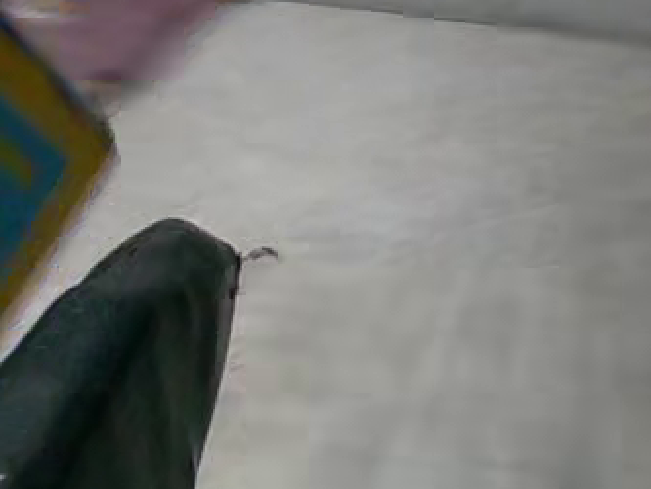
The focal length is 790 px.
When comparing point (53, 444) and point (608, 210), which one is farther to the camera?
point (608, 210)

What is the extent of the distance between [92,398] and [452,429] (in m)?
0.57

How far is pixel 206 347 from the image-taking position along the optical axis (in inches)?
3.67

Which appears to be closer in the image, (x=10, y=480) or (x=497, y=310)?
(x=10, y=480)

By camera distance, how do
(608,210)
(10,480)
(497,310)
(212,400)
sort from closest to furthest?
(10,480)
(212,400)
(497,310)
(608,210)

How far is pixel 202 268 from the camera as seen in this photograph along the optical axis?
9.2 cm

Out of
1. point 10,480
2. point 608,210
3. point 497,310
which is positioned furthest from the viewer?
point 608,210

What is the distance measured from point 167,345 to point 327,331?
62.9 centimetres

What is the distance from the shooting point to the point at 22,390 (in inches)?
2.64

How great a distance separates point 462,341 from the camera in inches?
27.13

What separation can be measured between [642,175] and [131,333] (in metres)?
0.92

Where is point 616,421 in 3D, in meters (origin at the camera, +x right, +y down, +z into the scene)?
(0.229, 0.140, 0.606)

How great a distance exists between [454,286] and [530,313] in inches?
3.06

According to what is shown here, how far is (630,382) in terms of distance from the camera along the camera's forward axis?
25.26 inches

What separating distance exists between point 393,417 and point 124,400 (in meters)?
0.57

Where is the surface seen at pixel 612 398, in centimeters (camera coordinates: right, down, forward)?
(23.4, 12.6, 62.8)

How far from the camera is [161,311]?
0.08 m

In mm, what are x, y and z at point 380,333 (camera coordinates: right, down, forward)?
(49, 78, 700)

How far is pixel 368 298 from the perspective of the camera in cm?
74.1

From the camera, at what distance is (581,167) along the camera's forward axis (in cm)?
91.4

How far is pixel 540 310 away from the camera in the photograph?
720mm
